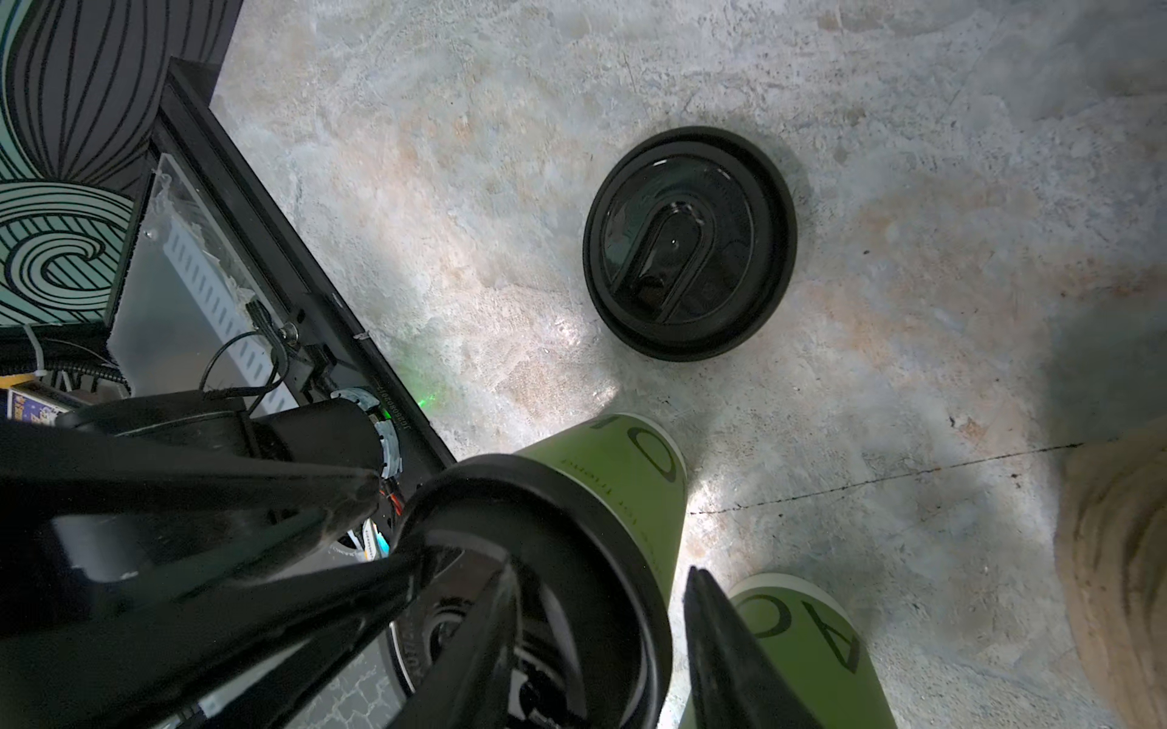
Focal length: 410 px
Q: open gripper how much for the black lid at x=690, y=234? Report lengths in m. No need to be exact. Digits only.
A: 0.08
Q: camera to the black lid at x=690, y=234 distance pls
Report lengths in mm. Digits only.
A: 159
